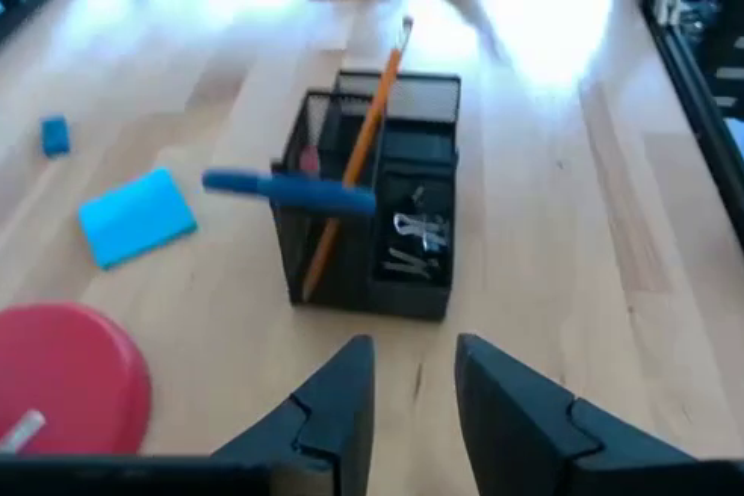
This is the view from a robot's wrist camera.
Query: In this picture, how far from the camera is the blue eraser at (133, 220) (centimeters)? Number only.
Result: 38.3
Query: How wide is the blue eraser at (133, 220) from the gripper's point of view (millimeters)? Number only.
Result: 77
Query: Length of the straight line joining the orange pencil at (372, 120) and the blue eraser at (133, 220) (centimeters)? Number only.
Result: 21.0
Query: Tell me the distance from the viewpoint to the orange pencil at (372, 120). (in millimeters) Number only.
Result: 297
